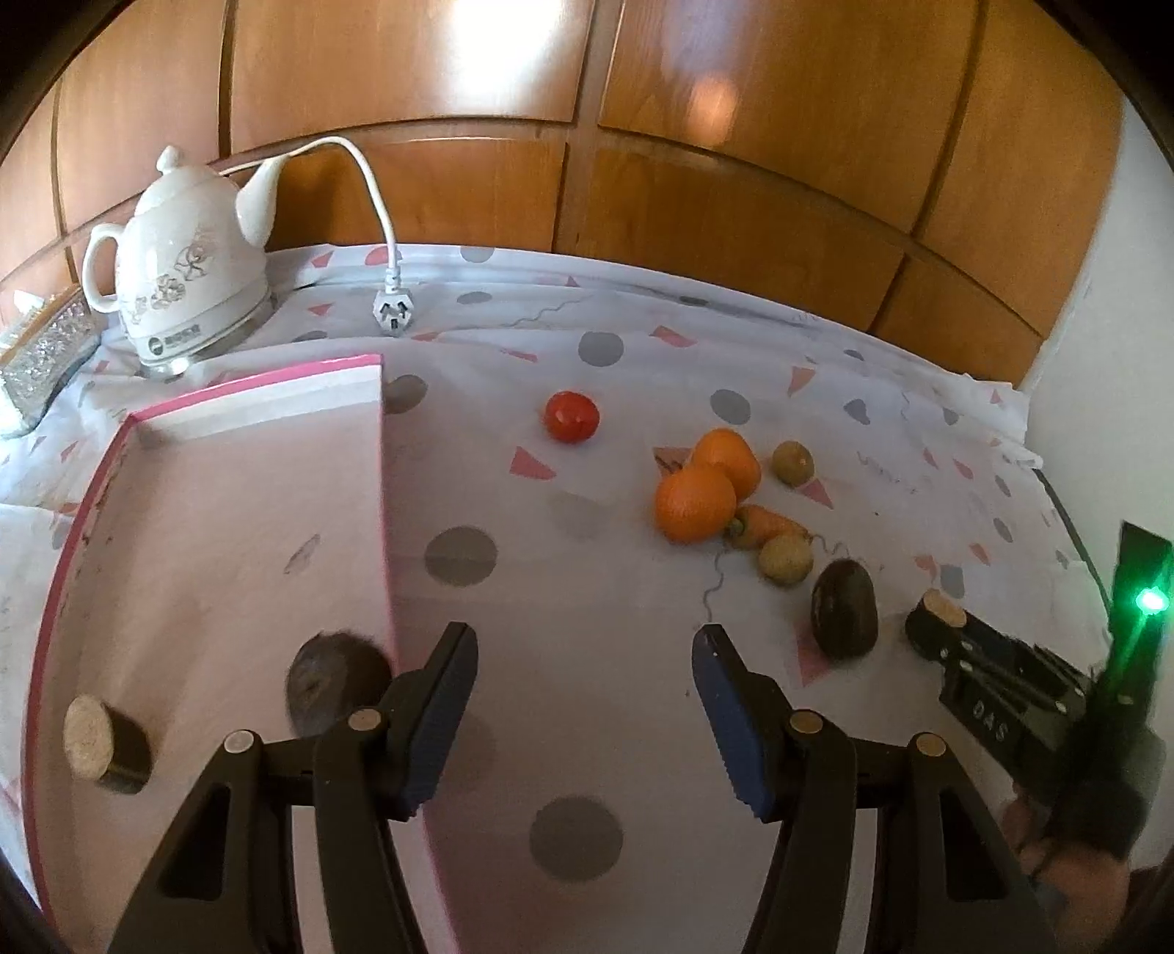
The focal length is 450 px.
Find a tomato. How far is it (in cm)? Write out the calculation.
Pixel: (572, 415)
Endpoints: (545, 411), (598, 424)
Span in the image = sqrt((598 - 545)^2 + (424 - 411)^2) = 55 px
Actual span: about 2.9 cm
Depth = focal length * actual span / span in the image = 450 * 2.9 / 55 = 23.7 cm
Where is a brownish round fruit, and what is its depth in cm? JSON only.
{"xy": [792, 465], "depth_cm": 25.0}
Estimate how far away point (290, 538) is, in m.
0.169
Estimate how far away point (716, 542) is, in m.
0.215
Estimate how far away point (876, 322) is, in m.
0.426
